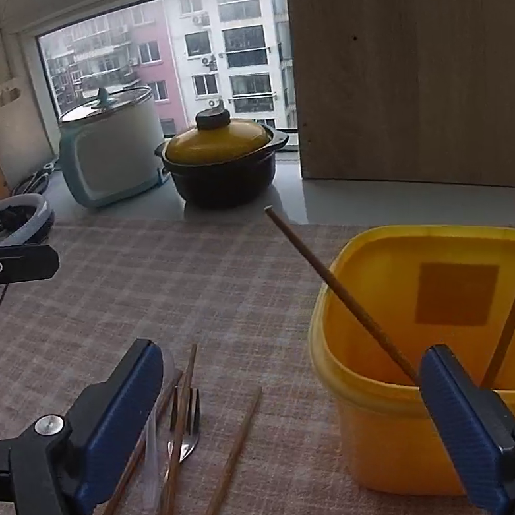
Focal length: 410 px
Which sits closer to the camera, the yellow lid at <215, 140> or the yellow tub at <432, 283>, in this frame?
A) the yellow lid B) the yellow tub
B)
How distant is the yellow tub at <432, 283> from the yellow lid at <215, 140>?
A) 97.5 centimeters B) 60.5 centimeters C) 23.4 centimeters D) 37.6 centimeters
D)
